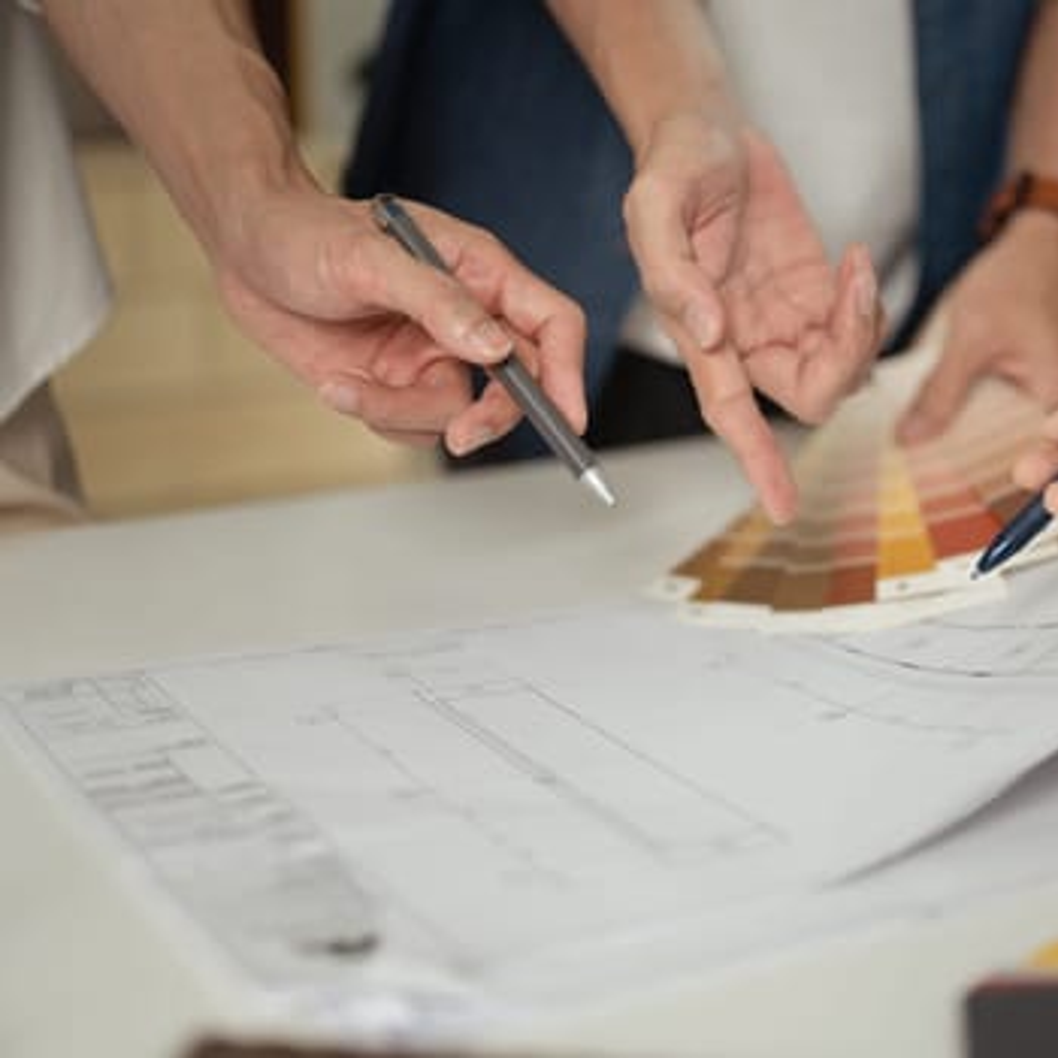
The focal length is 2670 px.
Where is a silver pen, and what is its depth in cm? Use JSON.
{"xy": [506, 367], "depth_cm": 83.1}
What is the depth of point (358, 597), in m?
0.890
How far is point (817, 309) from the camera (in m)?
0.923
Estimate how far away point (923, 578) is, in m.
0.860
